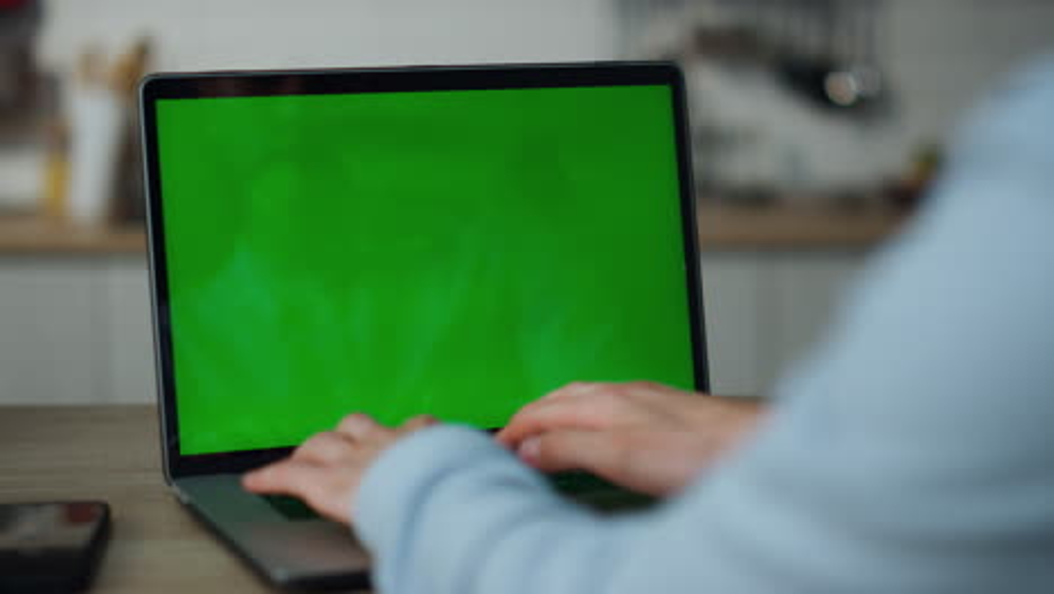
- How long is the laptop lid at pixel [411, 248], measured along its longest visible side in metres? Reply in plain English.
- around 0.33 metres
